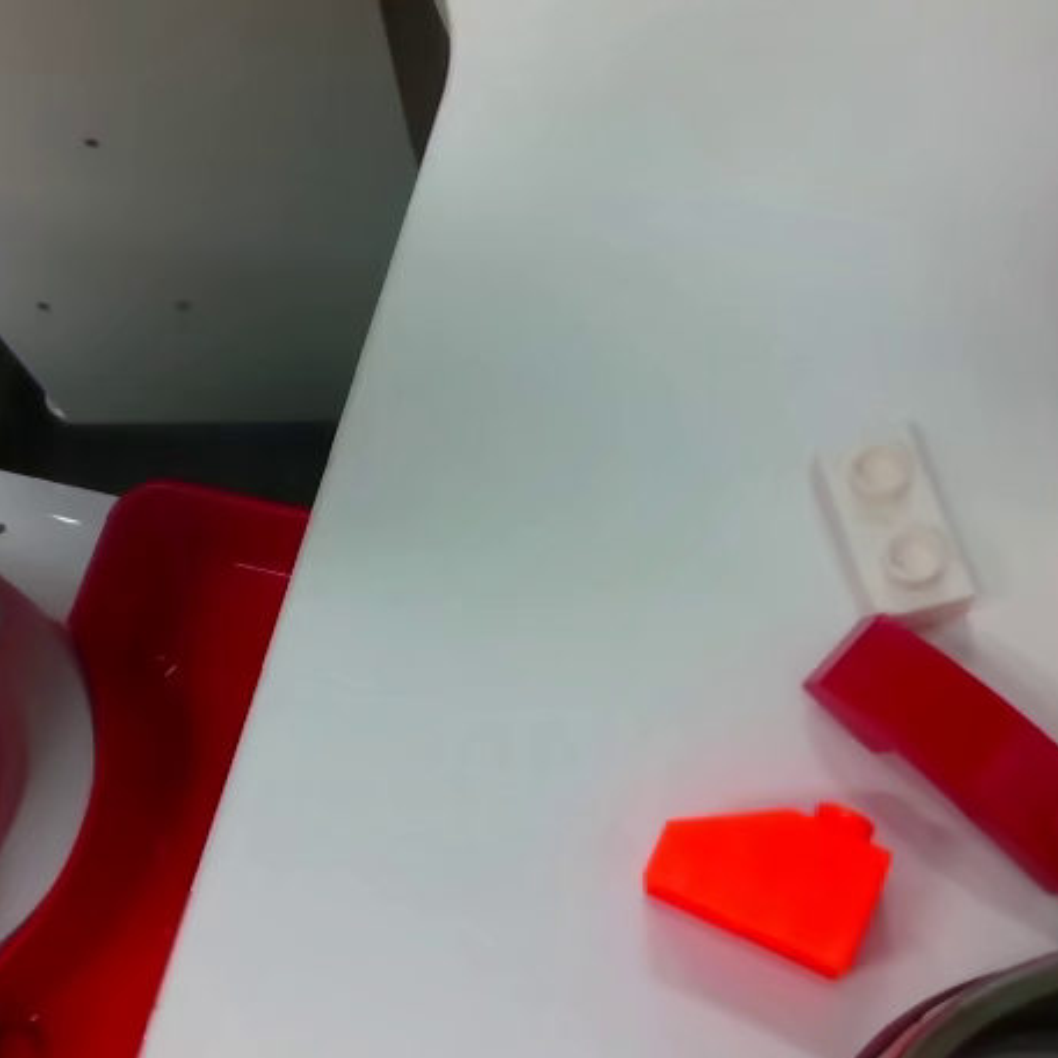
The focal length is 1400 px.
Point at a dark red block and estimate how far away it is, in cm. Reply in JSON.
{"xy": [903, 697], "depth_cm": 21.1}
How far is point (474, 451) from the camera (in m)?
0.25
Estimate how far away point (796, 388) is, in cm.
24.5
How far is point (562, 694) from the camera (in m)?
0.23
